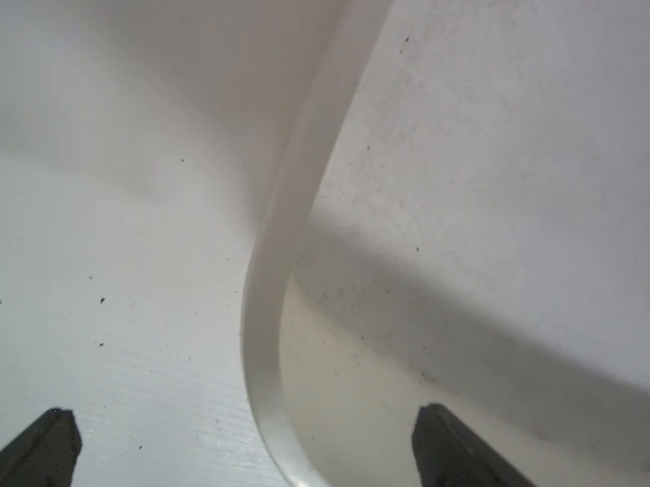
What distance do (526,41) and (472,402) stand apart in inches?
6.62

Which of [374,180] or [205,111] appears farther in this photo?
[374,180]

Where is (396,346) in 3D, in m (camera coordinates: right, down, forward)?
(0.033, 0.047, 0.197)

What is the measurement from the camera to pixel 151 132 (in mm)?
135

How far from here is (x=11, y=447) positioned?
0.222 feet

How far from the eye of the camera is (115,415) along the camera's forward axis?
0.155 metres

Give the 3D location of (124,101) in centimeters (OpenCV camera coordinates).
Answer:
(-7.9, -5.3, 12.9)

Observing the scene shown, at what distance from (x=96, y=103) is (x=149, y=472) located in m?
0.158

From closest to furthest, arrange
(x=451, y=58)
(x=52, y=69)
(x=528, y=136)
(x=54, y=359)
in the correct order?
(x=52, y=69), (x=54, y=359), (x=451, y=58), (x=528, y=136)

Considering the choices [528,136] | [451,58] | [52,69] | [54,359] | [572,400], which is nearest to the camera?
[52,69]

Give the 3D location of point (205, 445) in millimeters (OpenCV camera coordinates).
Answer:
(-58, 90, 173)

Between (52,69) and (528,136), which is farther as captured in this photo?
(528,136)

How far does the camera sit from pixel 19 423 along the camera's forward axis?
141 mm

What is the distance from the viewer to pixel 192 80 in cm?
13.6

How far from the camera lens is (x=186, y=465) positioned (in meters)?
0.172

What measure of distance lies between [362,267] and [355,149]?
0.169ft

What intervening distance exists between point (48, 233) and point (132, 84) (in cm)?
6.6

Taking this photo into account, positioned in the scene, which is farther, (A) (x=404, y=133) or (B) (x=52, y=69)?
(A) (x=404, y=133)

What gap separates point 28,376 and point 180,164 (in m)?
0.108

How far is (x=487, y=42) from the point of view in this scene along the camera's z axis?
0.574 ft

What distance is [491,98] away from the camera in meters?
0.182

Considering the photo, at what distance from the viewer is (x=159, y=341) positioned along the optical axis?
15.5 cm

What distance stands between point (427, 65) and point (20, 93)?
6.60 inches
